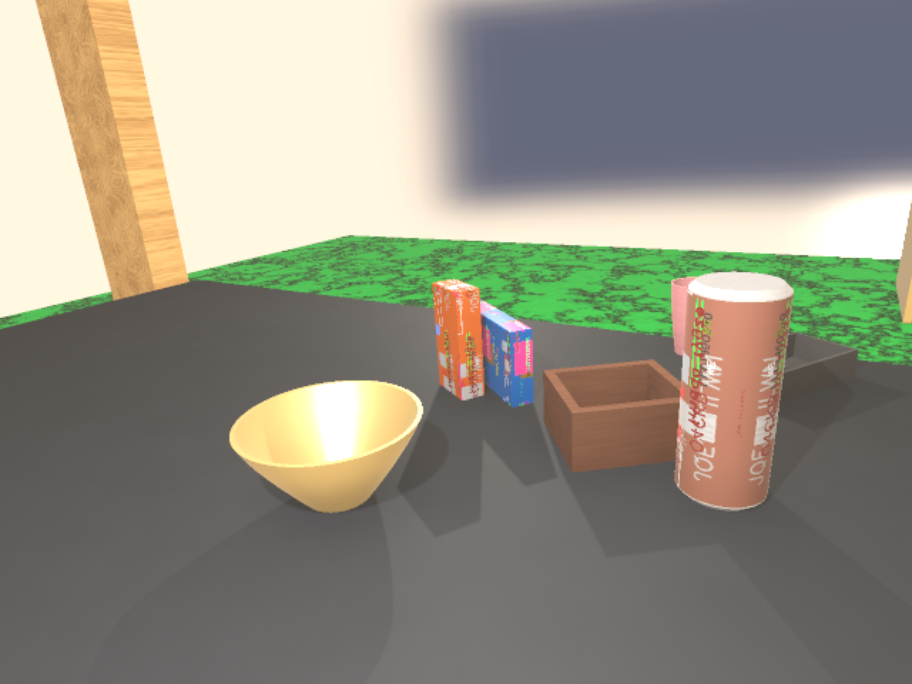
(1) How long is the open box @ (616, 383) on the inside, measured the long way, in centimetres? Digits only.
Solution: 7.4
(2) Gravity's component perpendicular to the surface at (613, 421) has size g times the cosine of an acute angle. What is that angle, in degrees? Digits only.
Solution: 90
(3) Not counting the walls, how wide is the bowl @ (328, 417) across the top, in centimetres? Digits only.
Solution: 11.4
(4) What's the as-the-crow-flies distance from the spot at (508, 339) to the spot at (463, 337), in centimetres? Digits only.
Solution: 4.0
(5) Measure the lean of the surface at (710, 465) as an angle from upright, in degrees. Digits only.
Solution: 0
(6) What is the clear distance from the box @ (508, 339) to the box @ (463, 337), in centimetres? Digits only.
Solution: 1.0
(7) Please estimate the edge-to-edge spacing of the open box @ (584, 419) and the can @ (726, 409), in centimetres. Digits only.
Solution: 1.1
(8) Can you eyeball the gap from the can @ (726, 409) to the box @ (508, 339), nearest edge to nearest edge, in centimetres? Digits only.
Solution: 14.4
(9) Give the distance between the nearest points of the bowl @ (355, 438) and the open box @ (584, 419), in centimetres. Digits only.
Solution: 9.7
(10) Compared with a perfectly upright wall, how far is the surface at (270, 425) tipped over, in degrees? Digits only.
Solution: 31
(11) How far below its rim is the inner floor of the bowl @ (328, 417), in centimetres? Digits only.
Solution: 5.0
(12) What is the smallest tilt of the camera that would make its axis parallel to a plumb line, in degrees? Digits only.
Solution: 71
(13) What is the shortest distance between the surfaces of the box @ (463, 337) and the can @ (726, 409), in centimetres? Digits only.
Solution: 18.7
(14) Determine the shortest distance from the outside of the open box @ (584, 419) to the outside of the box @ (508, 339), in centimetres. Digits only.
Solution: 3.3
